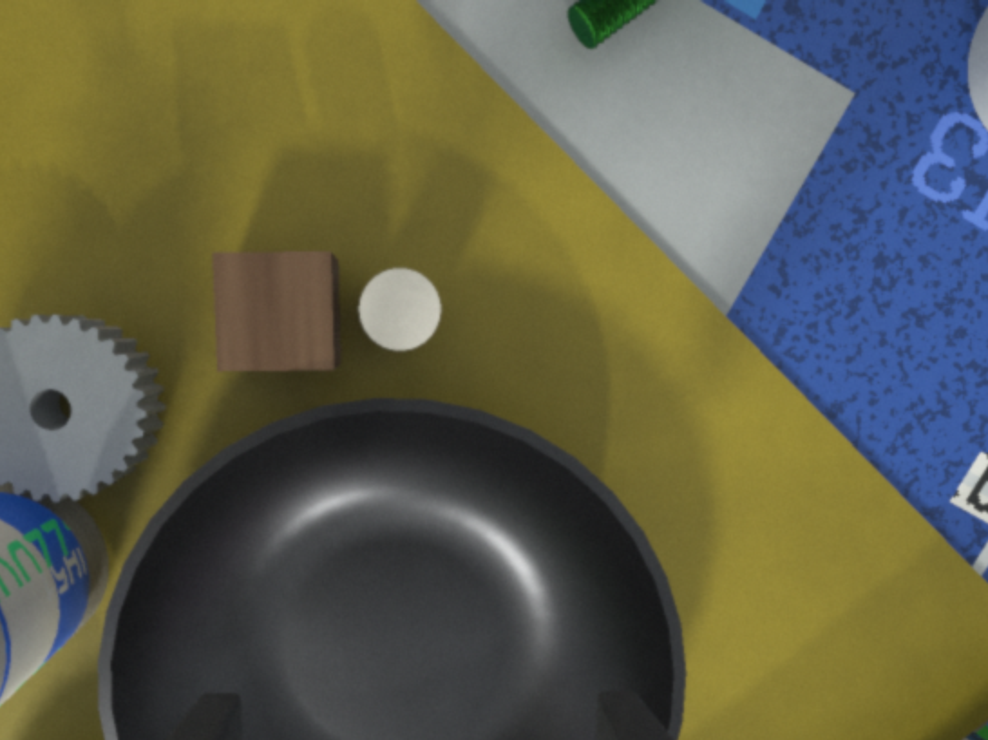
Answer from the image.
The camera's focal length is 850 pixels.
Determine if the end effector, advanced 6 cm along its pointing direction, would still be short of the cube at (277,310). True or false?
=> false
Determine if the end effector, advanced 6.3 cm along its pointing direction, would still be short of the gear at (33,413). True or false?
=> false
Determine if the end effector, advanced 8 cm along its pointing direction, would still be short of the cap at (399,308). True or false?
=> false
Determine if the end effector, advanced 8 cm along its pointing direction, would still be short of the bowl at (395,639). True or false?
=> false
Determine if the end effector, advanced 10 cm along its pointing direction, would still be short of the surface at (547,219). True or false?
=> false
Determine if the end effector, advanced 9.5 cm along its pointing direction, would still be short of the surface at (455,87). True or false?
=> false
